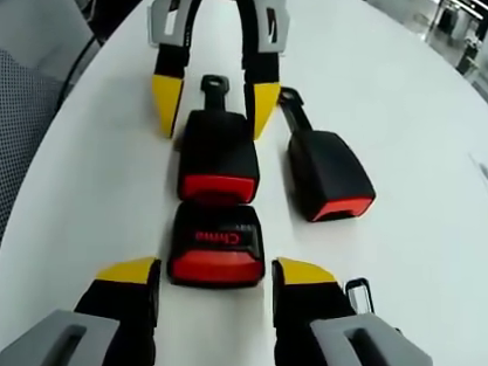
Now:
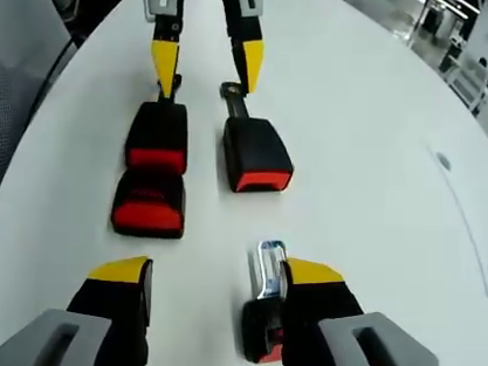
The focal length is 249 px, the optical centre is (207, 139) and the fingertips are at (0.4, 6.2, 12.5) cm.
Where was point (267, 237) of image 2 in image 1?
[350, 273]
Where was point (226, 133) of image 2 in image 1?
[294, 151]
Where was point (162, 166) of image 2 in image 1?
[226, 197]
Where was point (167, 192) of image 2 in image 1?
[243, 232]
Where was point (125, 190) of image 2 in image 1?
[187, 232]
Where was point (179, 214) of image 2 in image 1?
[261, 261]
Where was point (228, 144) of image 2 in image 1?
[300, 165]
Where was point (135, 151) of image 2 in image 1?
[190, 178]
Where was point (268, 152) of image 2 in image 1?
[348, 175]
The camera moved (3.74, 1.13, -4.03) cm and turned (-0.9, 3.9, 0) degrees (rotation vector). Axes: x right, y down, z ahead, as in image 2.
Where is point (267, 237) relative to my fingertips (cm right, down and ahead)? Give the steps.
Same point in image 1: (350, 273)
Lens distortion: too large to triangulate
Estimated depth ≈ 18.0 cm
Right of the camera ≈ 4.7 cm
Down from the camera ≈ 7.6 cm
From the fingertips = (right, down, depth) − fingertips = (4.7, 7.6, 18.0) − (0.4, 6.2, 12.5) = (4.3, 1.4, 5.5) cm
If I closed now, would that point be between the fingertips? no
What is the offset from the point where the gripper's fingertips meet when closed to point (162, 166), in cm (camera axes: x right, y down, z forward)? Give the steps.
Same point in image 1: (226, 197)
Lens distortion: small
With the camera's turn undone = (226, 197) rotated by (0.9, -3.9, 0) degrees = (209, 193)
Disparity in x = 209 − 162 = 47 px
Pixels from centre = 209 − 207 = 2 px
Depth = (focal length × move right − pixels from centre × move ahead) / disparity = (249 × 3.74 − 2 × (-4.03)) / 47 = (931.26 − (-8.06)) / 47 = 939.32 / 47 = 20.0 cm
Right of the camera = (x − centre x) × depth / focal length = (162 − 207) × 20.0 / 249 = -3.6 cm
Down from the camera = (y − centre y) × depth / focal length = (166 − 139) × 20.0 / 249 = 2.2 cm
From the fingertips = (right, down, depth) − fingertips = (-3.6, 2.2, 20.0) − (0.4, 6.2, 12.5) = (-4.0, -4.0, 7.5) cm
If I closed now, would that point be between the fingertips? no
